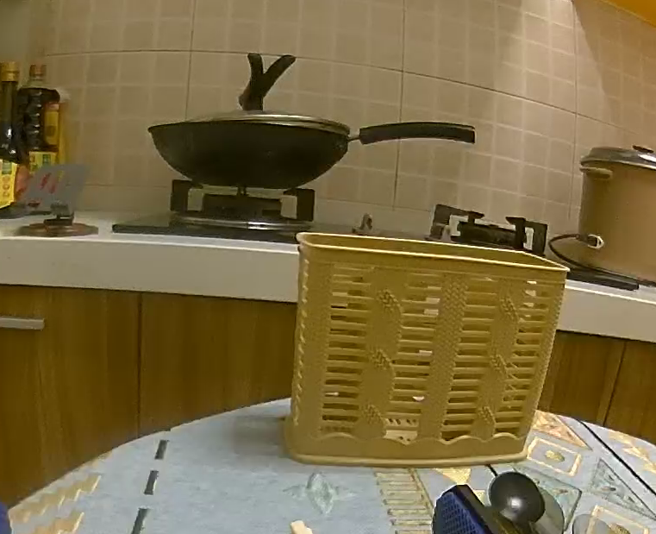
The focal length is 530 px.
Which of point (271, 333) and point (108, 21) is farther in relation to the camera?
point (108, 21)

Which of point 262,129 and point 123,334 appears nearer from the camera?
point 123,334

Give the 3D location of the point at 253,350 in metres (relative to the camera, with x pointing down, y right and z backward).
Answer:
(0.087, -0.077, -0.545)

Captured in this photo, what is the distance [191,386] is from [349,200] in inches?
26.48

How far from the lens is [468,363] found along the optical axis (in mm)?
342

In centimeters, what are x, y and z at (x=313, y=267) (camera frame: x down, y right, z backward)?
(0.0, -0.9, -32.0)

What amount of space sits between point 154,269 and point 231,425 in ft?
0.659

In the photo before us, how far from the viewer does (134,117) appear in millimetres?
1043

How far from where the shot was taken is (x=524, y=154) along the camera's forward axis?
3.841 ft

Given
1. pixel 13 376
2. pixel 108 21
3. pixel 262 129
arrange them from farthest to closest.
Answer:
1. pixel 108 21
2. pixel 262 129
3. pixel 13 376

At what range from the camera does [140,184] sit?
3.488 feet

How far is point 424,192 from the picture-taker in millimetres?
1151

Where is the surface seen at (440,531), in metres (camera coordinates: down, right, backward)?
(0.056, 0.027, -0.104)

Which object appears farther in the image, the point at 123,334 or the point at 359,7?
the point at 359,7

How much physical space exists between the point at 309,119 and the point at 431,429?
1.625 feet

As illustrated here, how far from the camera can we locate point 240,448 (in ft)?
1.148

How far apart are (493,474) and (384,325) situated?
5.43 inches

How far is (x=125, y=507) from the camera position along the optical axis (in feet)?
0.859

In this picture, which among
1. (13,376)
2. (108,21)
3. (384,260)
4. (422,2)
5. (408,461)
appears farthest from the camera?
(422,2)

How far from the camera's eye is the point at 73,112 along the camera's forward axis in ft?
3.343

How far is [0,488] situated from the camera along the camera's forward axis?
0.532 meters

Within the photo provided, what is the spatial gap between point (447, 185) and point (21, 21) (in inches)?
39.73

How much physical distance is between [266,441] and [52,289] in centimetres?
30.1
